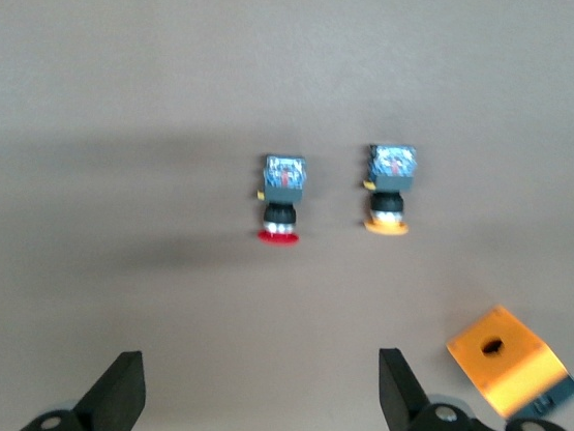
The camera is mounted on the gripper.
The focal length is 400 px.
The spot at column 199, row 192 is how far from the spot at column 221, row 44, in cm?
I'd say 12.8 centimetres.
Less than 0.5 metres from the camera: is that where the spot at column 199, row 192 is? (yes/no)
Yes.
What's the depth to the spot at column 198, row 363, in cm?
41.3 centimetres, roughly.
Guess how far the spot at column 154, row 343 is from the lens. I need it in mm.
403 millimetres or so.
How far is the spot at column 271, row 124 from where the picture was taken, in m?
0.350 metres from the camera.
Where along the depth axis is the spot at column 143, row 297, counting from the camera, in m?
Around 0.389 metres.
